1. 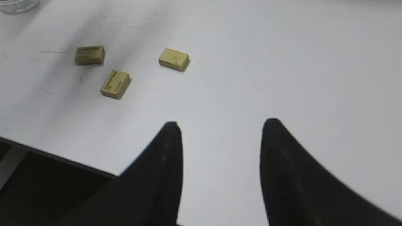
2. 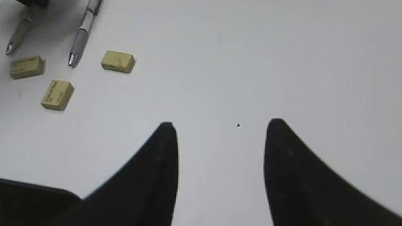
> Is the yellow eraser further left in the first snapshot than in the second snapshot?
No.
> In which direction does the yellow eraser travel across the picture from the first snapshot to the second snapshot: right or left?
Left.
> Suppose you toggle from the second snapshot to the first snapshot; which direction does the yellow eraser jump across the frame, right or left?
Right.
